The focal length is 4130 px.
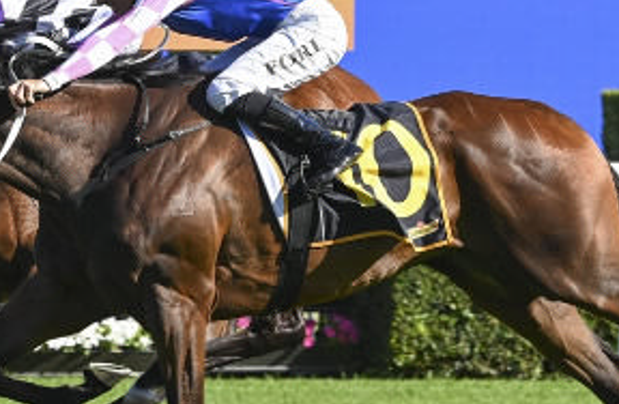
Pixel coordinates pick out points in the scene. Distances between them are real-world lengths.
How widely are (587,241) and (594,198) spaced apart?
157mm

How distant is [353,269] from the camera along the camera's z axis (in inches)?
476

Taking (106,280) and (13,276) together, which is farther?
(13,276)

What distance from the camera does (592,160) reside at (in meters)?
12.1

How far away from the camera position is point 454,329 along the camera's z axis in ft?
63.3

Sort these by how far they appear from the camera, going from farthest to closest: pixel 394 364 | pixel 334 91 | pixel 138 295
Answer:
pixel 394 364 > pixel 334 91 > pixel 138 295

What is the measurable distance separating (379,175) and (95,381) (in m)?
2.21

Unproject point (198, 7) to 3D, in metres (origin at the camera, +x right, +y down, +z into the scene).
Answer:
(-0.32, -0.57, 12.02)

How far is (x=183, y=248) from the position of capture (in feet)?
37.5

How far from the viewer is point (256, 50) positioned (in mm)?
11912

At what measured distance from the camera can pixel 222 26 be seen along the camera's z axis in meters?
12.2

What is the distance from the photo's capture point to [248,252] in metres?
11.8

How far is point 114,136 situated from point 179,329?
27.4 inches

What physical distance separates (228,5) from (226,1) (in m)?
0.03

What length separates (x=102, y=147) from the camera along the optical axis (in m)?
11.8

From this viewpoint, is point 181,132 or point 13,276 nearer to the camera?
point 181,132

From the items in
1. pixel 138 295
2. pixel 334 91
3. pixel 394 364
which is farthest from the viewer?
pixel 394 364

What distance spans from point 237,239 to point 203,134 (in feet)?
1.03

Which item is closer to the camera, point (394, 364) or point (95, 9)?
point (95, 9)

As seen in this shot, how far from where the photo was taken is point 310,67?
12112 millimetres

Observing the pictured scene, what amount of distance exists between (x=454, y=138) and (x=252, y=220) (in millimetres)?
722

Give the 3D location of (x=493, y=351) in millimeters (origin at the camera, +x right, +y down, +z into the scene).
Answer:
(856, 696, 19304)

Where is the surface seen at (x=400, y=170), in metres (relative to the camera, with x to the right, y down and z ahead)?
(0.26, -0.09, 11.81)
